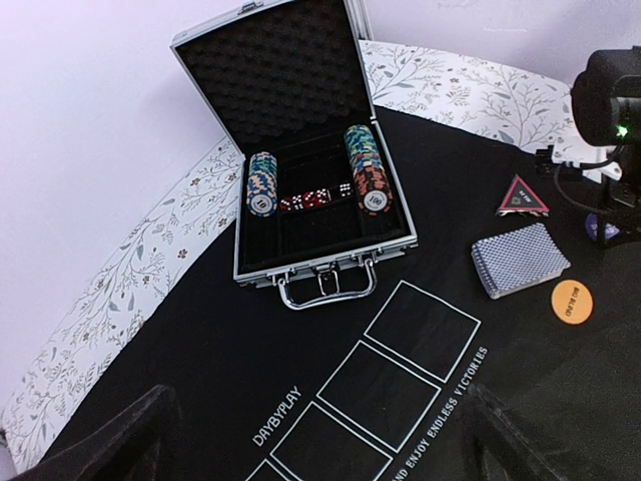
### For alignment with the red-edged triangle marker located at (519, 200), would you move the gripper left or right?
Right.

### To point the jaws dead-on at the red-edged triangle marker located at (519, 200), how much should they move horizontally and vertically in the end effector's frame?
Right 234 millimetres, down 26 millimetres.

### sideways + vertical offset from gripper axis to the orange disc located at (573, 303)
Right 257 millimetres, down 91 millimetres.

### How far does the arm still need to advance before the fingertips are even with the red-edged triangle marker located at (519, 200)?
~273 millimetres.

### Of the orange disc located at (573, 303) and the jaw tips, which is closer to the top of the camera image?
The orange disc located at (573, 303).

